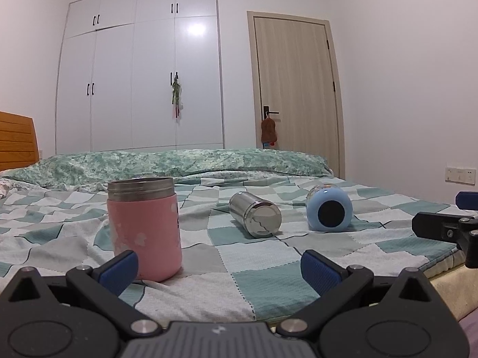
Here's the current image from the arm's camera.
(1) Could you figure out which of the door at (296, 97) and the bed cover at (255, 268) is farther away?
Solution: door
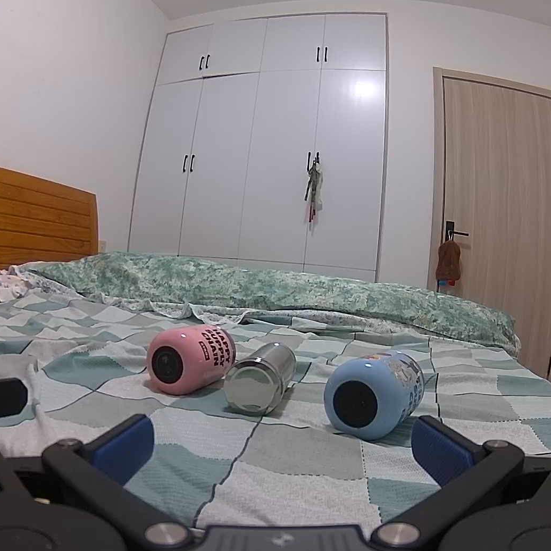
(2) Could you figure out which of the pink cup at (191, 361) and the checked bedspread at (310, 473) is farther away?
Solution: pink cup
